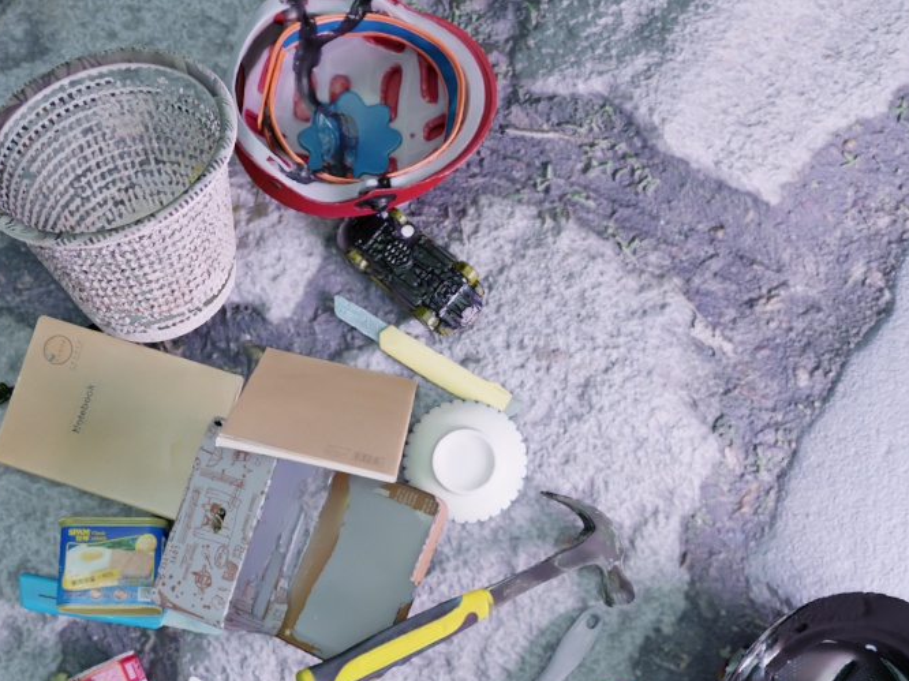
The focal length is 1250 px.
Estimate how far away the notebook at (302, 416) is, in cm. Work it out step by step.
Edges: (239, 396), (408, 433)
Physical span across the line of sight ≈ 15.2 cm
Span in pixels = √((408 - 239)² + (433 - 396)²) = 173 px
Distance from the camera = focal length · physical span / span in pixels = 1250 · 15.2 / 173 = 109.8 cm
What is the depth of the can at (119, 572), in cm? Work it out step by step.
Edges: (59, 560), (159, 560)
Physical span across the line of sight ≈ 9.2 cm
Span in pixels = 159 - 59 = 100 px
Distance from the camera = focal length · physical span / span in pixels = 1250 · 9.2 / 100 = 115.0 cm
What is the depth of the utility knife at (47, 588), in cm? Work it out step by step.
Edges: (20, 593), (220, 629)
Physical span across the line of sight ≈ 19.2 cm
Span in pixels = √((220 - 20)² + (629 - 593)²) = 203 px
Distance from the camera = focal length · physical span / span in pixels = 1250 · 19.2 / 203 = 118.2 cm
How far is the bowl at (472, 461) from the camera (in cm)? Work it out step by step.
Edges: (402, 461), (527, 461)
Physical span across the line of sight ≈ 11.4 cm
Span in pixels = 527 - 402 = 125 px
Distance from the camera = focal length · physical span / span in pixels = 1250 · 11.4 / 125 = 114.0 cm
